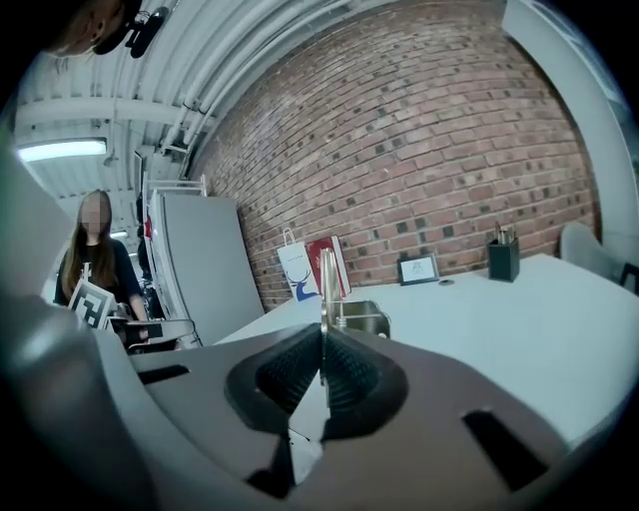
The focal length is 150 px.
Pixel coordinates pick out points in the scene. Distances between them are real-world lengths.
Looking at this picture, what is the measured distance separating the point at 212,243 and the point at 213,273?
7.45 inches

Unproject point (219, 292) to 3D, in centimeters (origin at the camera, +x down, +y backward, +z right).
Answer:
(23.2, -78.1, -59.9)

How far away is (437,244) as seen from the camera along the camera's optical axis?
503 millimetres

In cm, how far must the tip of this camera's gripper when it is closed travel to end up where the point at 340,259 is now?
53.2

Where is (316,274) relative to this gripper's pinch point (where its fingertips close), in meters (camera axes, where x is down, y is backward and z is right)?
(0.050, -0.618, -0.014)

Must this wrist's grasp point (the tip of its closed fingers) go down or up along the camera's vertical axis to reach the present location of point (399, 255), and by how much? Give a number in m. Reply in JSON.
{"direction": "up", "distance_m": 0.044}

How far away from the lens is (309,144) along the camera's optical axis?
690 mm

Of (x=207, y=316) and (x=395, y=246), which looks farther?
(x=207, y=316)

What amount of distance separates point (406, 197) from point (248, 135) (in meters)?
1.184

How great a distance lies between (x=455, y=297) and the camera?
34.1 cm

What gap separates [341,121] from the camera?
1.908 feet

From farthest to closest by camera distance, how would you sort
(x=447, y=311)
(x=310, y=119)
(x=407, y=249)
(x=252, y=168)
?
(x=252, y=168) → (x=310, y=119) → (x=407, y=249) → (x=447, y=311)

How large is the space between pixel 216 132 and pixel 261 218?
1.294m

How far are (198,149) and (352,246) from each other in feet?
7.737

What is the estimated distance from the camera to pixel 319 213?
29.03 inches

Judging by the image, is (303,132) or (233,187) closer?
(303,132)

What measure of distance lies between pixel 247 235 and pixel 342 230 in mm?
768

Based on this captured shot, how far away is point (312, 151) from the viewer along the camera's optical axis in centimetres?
69.0

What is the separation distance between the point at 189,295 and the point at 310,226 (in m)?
0.746

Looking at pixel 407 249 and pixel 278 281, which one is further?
pixel 278 281

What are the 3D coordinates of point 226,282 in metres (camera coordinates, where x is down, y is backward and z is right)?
(0.181, -0.837, -0.583)

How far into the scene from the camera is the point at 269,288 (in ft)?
3.474

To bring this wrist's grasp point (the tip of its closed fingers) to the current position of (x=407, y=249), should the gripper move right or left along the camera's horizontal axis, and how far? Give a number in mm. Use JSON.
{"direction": "right", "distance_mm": 365}

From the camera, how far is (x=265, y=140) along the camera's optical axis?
831mm

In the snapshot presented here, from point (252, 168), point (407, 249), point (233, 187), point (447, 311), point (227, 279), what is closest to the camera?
point (447, 311)

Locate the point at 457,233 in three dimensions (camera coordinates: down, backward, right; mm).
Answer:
(-79, -456, 525)

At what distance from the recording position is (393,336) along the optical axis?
0.995ft
